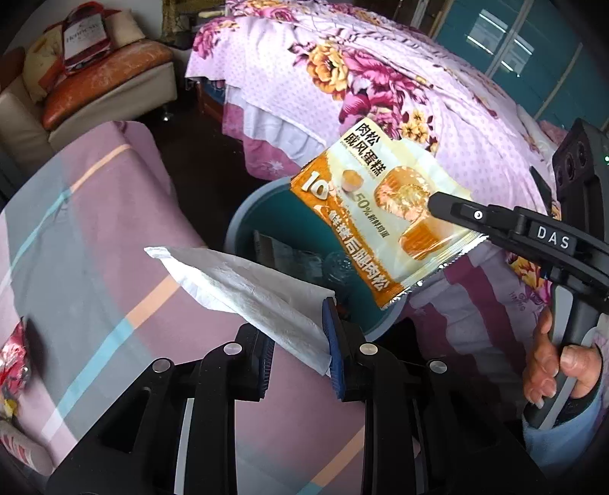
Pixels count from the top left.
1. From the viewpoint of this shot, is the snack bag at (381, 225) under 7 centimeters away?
No
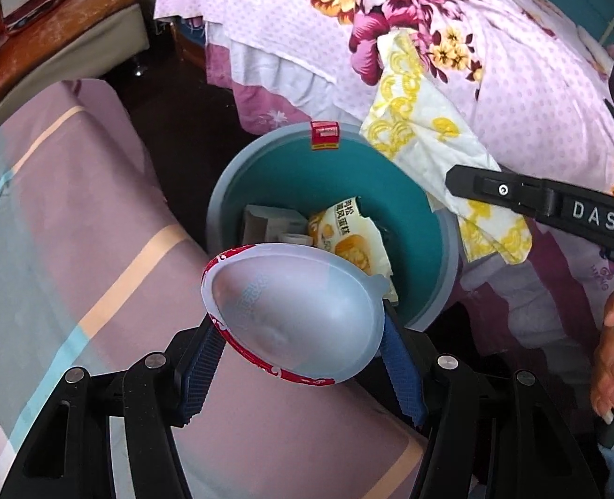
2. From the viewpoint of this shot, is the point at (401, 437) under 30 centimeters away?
Yes
